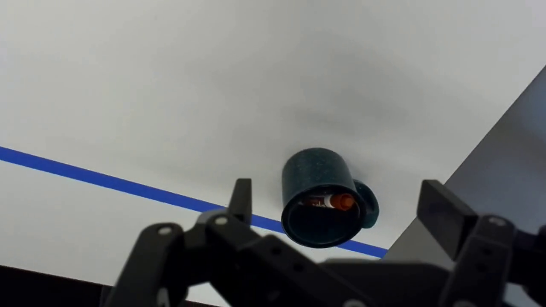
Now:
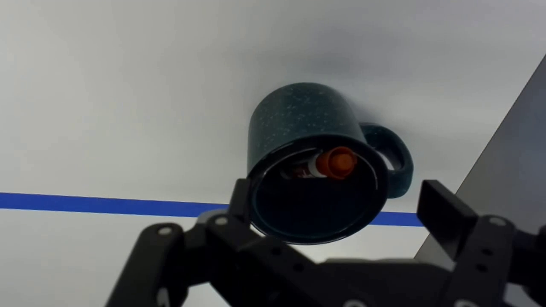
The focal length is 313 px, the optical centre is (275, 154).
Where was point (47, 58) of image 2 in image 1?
[180, 101]
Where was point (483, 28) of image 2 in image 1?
[429, 142]
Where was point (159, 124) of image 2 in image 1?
[228, 153]
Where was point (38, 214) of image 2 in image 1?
[115, 194]
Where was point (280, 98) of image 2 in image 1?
[311, 155]
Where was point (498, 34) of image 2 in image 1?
[437, 147]
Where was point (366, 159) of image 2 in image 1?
[356, 202]
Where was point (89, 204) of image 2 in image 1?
[155, 194]
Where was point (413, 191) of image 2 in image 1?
[373, 229]
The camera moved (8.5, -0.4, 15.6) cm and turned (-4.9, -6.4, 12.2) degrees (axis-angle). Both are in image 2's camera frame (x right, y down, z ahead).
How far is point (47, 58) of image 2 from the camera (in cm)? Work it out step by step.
Match in image 1: (180, 101)
Lens distortion: small
With the camera's turn undone = (180, 101) rotated by (4.9, 6.4, -12.2) degrees = (204, 93)
Shift in x = 204 − 47 = 157 px
Pixels from centre = 204 − 275 = -71 px
Depth = (focal length × move right − pixels from centre × move ahead) ÷ shift = (313 × 8.5 − (-71) × 15.6) ÷ 157 = (2660.5 − (-1107.6)) ÷ 157 = 3768.1 ÷ 157 = 24.0 cm
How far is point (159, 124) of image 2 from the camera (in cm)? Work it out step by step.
Match in image 1: (228, 153)
Lens distortion: small
With the camera's turn undone = (228, 153) rotated by (4.9, 6.4, -12.2) degrees = (261, 133)
Shift in x = 261 − 159 = 102 px
Pixels from centre = 261 − 275 = -14 px
Depth = (focal length × move right − pixels from centre × move ahead) ÷ shift = (313 × 8.5 − (-14) × 15.6) ÷ 102 = (2660.5 − (-218.4)) ÷ 102 = 2878.9 ÷ 102 = 28.2 cm
